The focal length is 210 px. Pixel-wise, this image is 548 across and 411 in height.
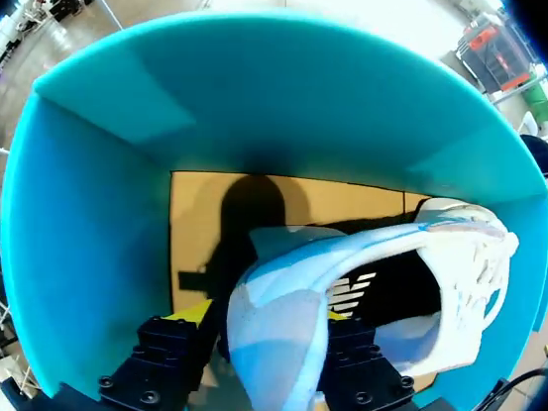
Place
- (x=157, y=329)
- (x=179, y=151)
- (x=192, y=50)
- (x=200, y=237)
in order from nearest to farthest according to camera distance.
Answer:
(x=192, y=50) → (x=157, y=329) → (x=179, y=151) → (x=200, y=237)

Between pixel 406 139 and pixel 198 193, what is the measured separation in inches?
5.75

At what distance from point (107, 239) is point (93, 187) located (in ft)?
0.09

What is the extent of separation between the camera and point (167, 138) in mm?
90

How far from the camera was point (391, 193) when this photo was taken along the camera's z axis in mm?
174

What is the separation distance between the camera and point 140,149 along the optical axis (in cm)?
9.9

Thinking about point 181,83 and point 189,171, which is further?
point 189,171

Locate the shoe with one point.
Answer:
[274,316]

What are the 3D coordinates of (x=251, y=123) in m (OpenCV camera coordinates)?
(-0.009, -0.033, 0.080)

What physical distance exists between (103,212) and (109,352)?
0.235ft

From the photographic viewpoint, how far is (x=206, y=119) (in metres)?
0.07

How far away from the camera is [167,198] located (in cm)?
15.2

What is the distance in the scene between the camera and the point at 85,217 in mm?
61

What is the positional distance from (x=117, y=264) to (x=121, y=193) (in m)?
0.04

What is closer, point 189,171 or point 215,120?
point 215,120

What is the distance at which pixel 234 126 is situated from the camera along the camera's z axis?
0.271ft

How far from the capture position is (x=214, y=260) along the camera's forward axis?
155mm

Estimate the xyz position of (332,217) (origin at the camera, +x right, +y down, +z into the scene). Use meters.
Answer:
(0.048, 0.009, 0.166)
